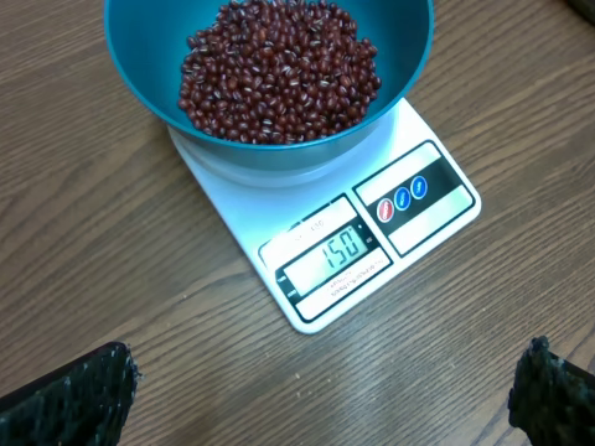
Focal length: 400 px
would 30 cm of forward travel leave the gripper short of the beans no
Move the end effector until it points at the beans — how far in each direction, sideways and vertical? 3.0 cm to the left, 5.1 cm up
